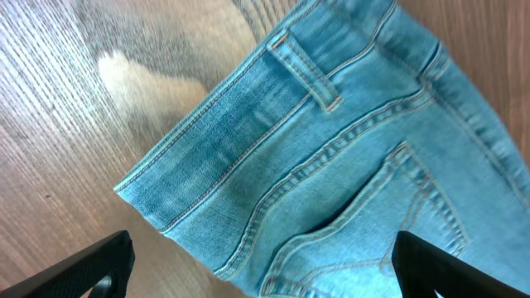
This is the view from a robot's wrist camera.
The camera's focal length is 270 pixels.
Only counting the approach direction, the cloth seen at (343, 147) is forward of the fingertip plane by 9.7 cm.
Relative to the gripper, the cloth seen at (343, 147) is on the right.
